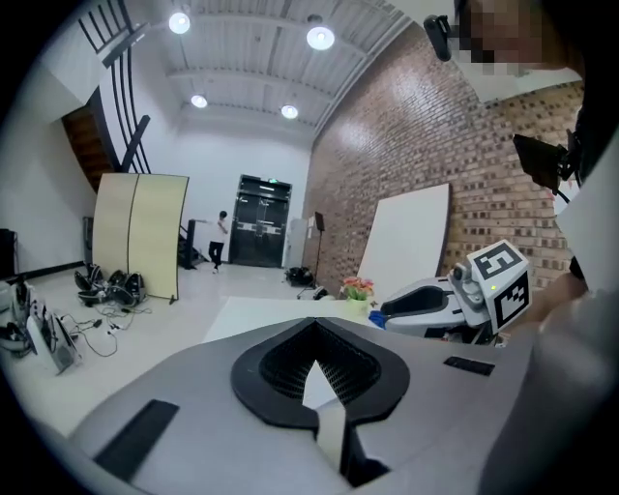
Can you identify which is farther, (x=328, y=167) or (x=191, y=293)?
(x=328, y=167)

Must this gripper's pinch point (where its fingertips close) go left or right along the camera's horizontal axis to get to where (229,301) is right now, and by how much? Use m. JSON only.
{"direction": "left", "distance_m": 0.423}

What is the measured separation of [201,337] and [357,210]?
2739 mm

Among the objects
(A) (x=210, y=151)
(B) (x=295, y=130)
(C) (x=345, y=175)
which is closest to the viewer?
(C) (x=345, y=175)

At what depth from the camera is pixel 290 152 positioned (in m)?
5.26

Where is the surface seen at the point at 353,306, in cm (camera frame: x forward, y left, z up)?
(70.9, -20.7, -31.3)

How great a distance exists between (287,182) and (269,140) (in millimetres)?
1885

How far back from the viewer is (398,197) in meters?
1.47

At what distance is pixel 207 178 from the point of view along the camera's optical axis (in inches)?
165.96

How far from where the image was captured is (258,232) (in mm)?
5208

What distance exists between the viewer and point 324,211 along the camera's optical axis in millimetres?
3571

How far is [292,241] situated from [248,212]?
6.714ft

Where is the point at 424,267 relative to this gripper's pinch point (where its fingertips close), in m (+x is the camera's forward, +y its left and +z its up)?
(0.882, -0.869, -0.113)

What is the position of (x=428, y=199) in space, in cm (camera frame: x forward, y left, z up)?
(110.0, -105.6, 42.8)

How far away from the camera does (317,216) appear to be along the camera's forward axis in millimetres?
3042

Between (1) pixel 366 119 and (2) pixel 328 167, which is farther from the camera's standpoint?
(2) pixel 328 167

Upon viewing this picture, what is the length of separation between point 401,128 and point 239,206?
5149mm

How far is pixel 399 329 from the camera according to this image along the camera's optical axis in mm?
161

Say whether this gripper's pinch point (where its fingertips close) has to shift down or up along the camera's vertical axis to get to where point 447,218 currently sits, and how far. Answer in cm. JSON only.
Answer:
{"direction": "up", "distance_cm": 27.9}

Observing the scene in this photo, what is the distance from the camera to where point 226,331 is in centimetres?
42.2

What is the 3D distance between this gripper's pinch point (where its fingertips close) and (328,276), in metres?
2.95

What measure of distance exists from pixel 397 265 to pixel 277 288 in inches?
108.32

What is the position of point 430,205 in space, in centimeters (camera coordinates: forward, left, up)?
(106.8, -104.2, 36.4)

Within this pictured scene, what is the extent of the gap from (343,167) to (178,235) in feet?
10.56

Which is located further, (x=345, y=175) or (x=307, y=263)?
(x=307, y=263)

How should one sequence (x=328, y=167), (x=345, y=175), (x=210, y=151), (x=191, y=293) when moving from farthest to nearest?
(x=210, y=151) > (x=328, y=167) > (x=345, y=175) > (x=191, y=293)

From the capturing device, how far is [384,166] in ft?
5.79
